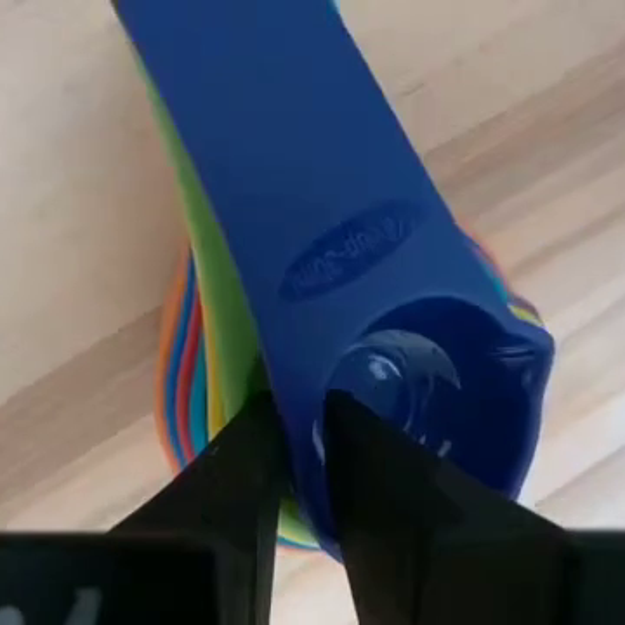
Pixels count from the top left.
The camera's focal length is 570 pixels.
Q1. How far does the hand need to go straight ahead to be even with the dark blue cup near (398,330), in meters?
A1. 0.007 meters

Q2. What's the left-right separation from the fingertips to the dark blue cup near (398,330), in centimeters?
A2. 1.9 centimeters right

